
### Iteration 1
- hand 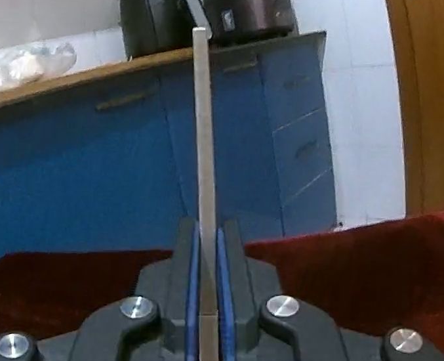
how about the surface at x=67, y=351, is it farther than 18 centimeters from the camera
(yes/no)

No.

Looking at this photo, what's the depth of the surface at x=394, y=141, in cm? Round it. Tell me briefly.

That's 136 centimeters.

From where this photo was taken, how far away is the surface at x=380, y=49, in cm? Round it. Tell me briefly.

About 126 centimeters.

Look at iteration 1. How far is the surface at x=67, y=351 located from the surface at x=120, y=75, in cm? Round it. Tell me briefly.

About 77 centimeters, straight-line.

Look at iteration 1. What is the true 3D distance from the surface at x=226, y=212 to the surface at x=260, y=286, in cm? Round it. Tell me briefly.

It's about 99 centimeters.


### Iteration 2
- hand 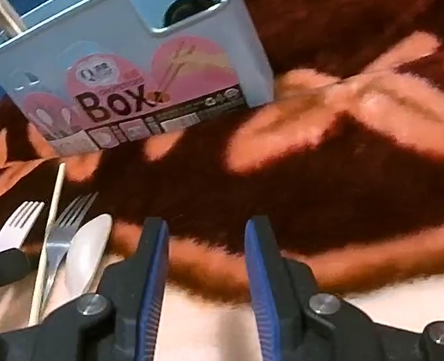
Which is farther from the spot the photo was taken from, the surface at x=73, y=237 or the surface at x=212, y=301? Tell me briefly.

The surface at x=73, y=237 is the farther one.


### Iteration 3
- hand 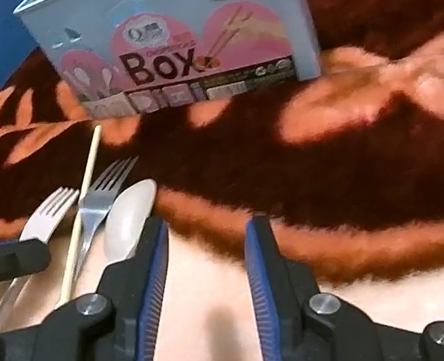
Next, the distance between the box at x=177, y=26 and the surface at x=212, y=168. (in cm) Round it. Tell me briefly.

Just about 9 centimeters.

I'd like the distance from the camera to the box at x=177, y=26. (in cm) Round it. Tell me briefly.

The depth is 23 centimeters.

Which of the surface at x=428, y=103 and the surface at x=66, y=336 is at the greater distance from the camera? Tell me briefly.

My answer is the surface at x=428, y=103.

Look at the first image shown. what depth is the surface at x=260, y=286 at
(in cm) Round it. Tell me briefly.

I'd say 9 centimeters.

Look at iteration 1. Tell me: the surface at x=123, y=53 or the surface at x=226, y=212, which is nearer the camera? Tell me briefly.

It looks like the surface at x=226, y=212 is nearer.

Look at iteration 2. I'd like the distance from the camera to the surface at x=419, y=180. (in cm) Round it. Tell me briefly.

Estimated at 16 centimeters.

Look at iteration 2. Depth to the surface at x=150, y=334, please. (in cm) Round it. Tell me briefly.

9 centimeters, roughly.

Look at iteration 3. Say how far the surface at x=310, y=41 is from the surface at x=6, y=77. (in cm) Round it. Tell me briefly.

I'd say 68 centimeters.

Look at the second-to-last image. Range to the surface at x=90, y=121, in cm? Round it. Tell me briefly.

The camera is 28 centimeters from the surface at x=90, y=121.

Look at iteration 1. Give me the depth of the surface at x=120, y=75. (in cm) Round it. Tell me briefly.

Depth: 78 centimeters.

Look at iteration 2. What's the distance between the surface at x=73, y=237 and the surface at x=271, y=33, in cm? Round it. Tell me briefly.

Roughly 21 centimeters.

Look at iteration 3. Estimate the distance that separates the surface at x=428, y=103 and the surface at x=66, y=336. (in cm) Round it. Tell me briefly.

Close to 19 centimeters.

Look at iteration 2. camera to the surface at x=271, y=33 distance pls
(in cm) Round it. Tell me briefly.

I'd say 30 centimeters.

